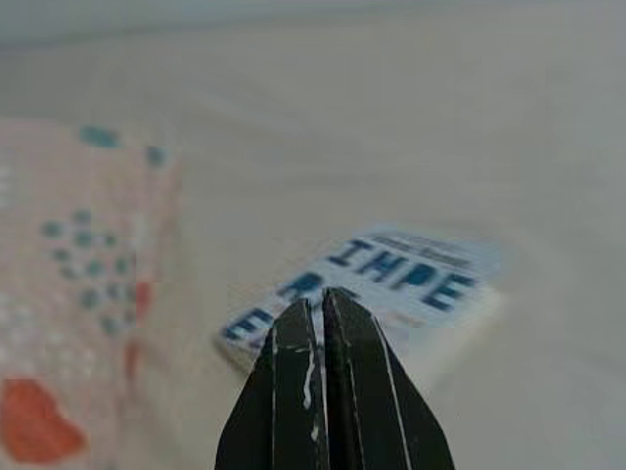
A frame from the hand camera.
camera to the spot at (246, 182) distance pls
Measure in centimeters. 59.1 cm
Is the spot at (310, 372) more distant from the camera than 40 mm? yes
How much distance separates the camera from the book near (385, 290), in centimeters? 46.9 cm
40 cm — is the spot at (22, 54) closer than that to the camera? no
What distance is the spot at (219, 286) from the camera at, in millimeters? 490 mm
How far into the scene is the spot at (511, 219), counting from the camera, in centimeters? 56.4 cm
